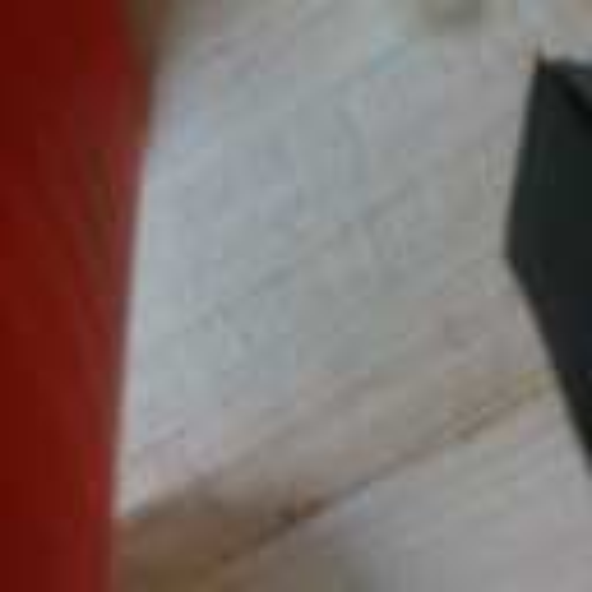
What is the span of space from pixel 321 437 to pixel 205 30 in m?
0.065

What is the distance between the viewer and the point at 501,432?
124 millimetres

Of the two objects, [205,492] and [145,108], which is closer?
[145,108]

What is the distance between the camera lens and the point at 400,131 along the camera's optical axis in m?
0.094

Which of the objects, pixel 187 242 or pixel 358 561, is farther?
pixel 358 561

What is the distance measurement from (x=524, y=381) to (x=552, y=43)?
0.169 ft

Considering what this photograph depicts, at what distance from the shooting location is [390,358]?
0.113m

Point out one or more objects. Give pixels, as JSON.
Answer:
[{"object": "red cup", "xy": [53, 302]}]

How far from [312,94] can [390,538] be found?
0.272 feet

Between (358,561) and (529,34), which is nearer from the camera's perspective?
(529,34)

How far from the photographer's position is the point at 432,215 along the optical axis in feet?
0.331

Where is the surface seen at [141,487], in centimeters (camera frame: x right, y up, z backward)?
(-3.4, -3.1, -12.4)

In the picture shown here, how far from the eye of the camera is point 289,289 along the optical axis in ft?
0.345

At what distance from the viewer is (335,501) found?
12.9cm

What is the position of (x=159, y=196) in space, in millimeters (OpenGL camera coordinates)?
(-23, 12, -96)

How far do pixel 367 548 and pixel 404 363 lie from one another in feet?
0.138

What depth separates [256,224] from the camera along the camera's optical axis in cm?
9.9

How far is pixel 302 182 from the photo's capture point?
0.097m
